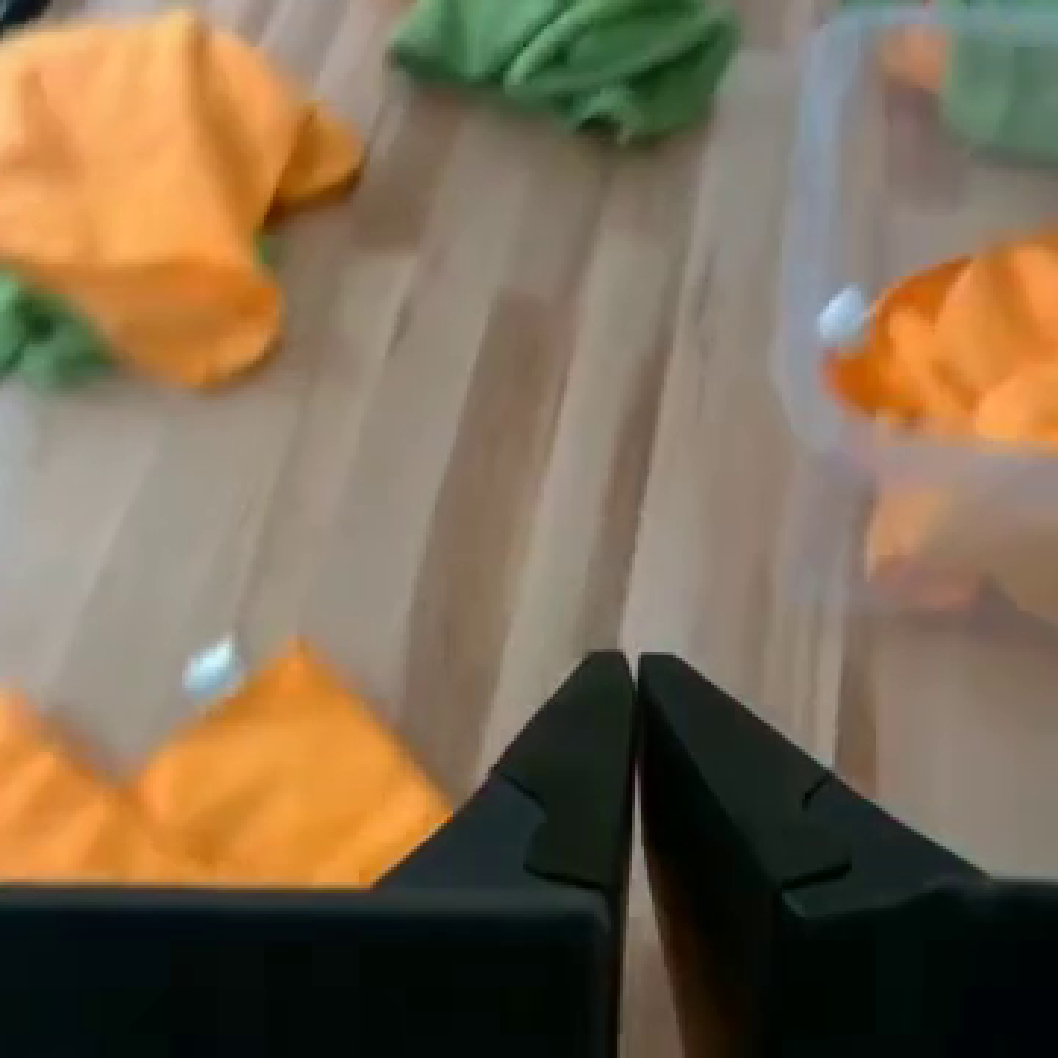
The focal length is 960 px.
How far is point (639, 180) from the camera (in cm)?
49.5
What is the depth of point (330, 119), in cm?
49.5
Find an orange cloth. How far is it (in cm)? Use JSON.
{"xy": [139, 136], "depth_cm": 45.4}
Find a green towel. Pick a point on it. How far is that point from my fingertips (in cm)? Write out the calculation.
Where the fingertips would meet: at (641, 703), depth ~ 11.0 cm
Green towel: at (615, 63), depth ~ 48.6 cm
Ahead = object depth - fingertip depth = 48.6 - 11.0 = 37.6 cm
Right of the fingertips ~ 2.2 cm
Down from the fingertips ~ -26.2 cm
Distance = sqrt(ahead**2 + right**2 + down**2) = sqrt(37.6**2 + 2.2**2 + (-26.2)**2) = 45.9 cm
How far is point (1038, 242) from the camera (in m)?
0.343
